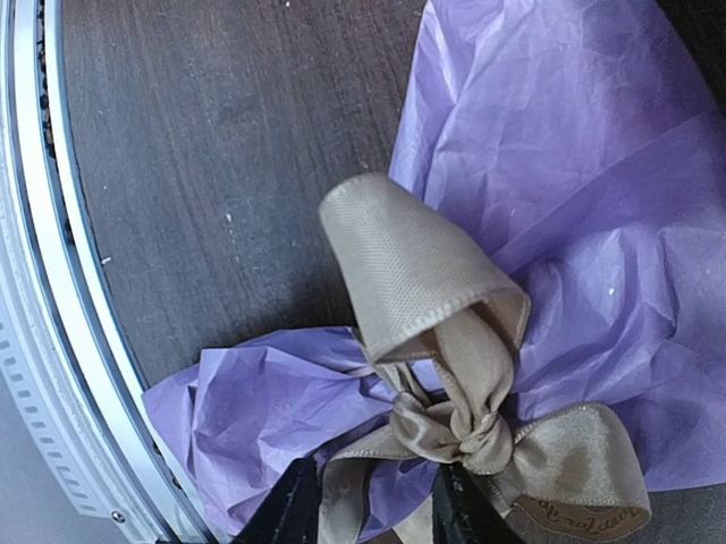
- Which sits in front relative to the camera, pixel column 428, row 234 or pixel column 108, row 153? Reply in plain English.
- Pixel column 428, row 234, it seems.
- Which sits in front relative to the camera, pixel column 258, row 45 or pixel column 462, row 423? Reply in plain English.
- Pixel column 462, row 423, it seems.
- Which sits in front relative to the camera, pixel column 478, row 100 or pixel column 191, row 68? Reply in plain English.
- Pixel column 478, row 100, it seems.
- I'm wondering how far pixel column 191, row 68 is from pixel column 314, row 104. Reply in plain English.
- 5.7cm
- how far between pixel column 428, row 234 and pixel column 108, row 153
Reply in plain English.
- Somewhere around 15.1cm.
